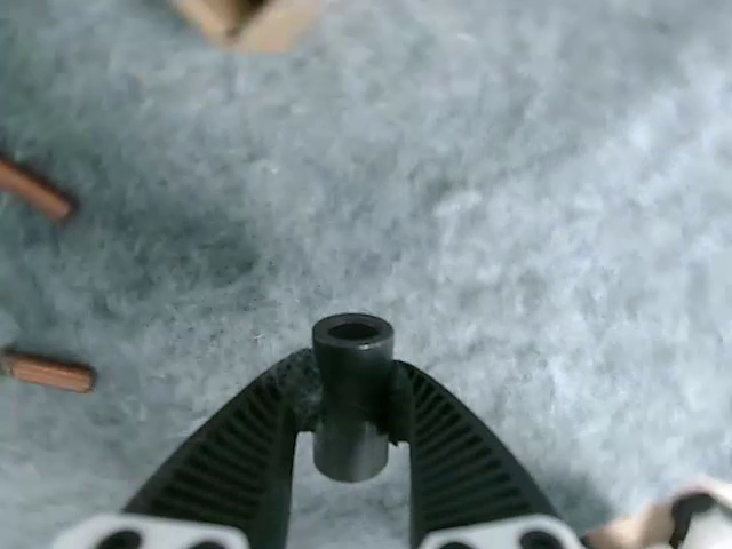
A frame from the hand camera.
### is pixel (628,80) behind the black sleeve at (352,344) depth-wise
yes

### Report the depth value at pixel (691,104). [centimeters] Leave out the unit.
15.6

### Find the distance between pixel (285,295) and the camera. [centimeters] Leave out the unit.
18.7

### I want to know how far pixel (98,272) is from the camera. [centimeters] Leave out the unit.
19.6

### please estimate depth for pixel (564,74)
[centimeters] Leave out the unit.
15.6

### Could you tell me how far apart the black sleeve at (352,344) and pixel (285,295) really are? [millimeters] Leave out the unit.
83

